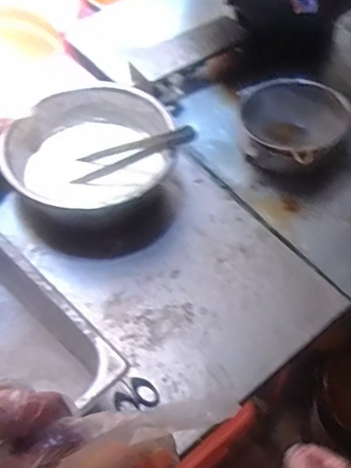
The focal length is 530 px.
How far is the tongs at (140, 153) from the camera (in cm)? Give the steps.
Edge pixels: (71, 180), (195, 131)
Physical size ≈ 21.9 cm
Size in the image = √((195 − 71)² + (180 − 131)²) = 133 px
Depth = focal length × physical size / size in the image = 530 × 21.9 / 133 = 87.3 cm
